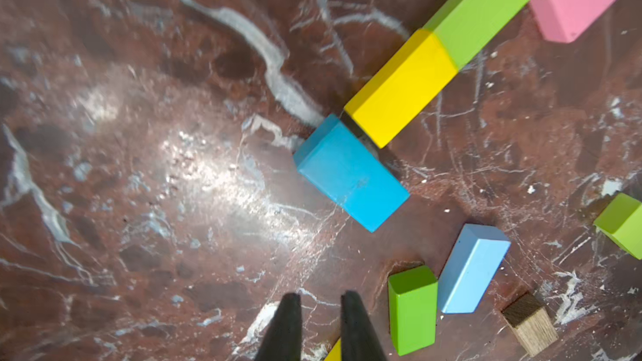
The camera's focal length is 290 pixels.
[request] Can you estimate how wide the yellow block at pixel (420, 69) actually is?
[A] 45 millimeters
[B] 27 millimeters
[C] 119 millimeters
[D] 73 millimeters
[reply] B
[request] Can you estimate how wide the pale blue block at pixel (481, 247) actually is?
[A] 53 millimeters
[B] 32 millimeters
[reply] B
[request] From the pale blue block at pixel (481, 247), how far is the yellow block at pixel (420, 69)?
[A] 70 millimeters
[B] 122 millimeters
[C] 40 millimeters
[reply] B
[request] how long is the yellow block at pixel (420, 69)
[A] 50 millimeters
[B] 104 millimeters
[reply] A
